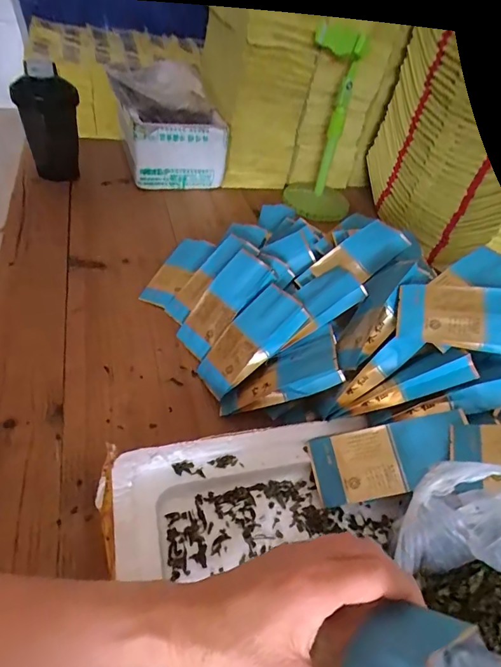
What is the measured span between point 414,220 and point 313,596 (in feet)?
2.08

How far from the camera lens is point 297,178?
0.84 m

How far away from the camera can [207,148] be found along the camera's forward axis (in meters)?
0.74

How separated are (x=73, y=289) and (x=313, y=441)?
35.3 cm

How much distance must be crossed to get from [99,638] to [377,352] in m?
0.29

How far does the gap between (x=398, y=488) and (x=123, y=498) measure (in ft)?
0.70

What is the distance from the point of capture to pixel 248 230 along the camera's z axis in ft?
1.90

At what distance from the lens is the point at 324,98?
0.78 meters

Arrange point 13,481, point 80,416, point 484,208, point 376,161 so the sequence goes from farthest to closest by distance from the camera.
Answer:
point 376,161, point 484,208, point 80,416, point 13,481

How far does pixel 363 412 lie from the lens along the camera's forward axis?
14.76 inches

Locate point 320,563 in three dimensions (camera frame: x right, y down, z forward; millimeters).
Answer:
(39, 128, 235)

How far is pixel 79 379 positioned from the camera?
444 mm

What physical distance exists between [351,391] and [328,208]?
1.564 feet

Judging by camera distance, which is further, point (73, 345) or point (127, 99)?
point (127, 99)

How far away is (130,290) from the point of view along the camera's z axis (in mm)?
551

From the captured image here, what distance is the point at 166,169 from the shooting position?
2.425 feet

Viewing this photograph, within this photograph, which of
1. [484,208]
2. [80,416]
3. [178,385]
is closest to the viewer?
[80,416]

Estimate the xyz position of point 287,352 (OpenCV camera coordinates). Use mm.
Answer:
(39, 20, 442)

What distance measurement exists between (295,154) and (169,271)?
41.7 centimetres

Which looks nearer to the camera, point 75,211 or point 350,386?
point 350,386

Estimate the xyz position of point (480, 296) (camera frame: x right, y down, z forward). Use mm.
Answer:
(199, -32, 366)

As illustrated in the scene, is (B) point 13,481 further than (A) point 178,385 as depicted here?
No

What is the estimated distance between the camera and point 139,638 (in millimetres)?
224
